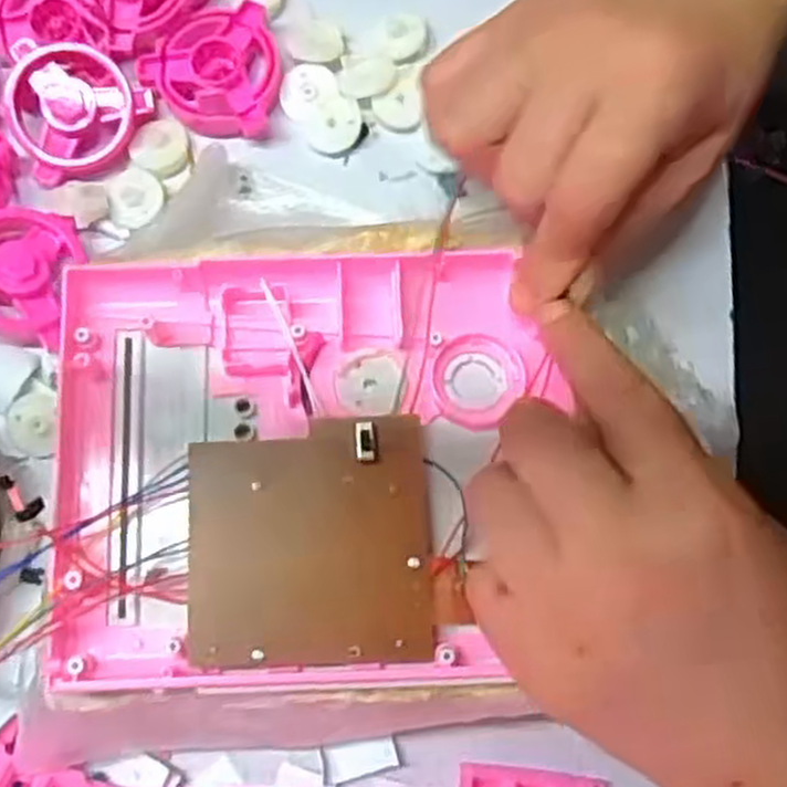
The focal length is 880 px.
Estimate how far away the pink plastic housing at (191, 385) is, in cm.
27.8
